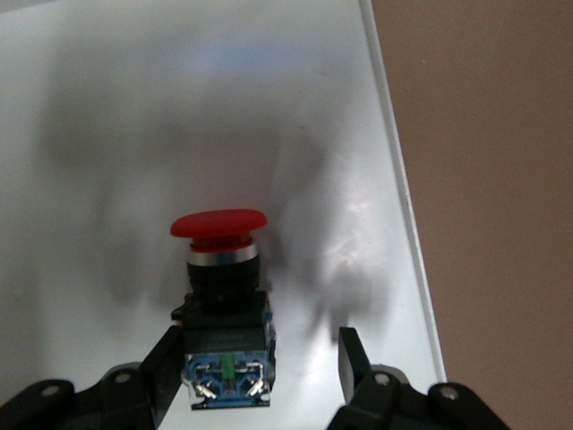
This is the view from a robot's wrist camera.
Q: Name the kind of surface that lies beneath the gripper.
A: A shiny, whitish-grey flat surface
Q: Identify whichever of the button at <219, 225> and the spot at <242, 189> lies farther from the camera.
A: spot at <242, 189>
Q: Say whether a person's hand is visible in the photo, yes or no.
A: No, there is no person's hand visible.
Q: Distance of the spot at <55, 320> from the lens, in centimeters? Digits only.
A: 16.7
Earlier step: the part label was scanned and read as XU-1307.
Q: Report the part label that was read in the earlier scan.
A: The part label was read as XU-1307.
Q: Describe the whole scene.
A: A red mushroom-head push button with a black body and a blue contact block lies on a shiny, whitish-grey surface. Two black gripper fingers reach in from the bottom of the view, one on each side. A plain brown area is visible to the right, beyond the edge of the surface.
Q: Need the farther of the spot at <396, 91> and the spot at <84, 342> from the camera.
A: spot at <396, 91>
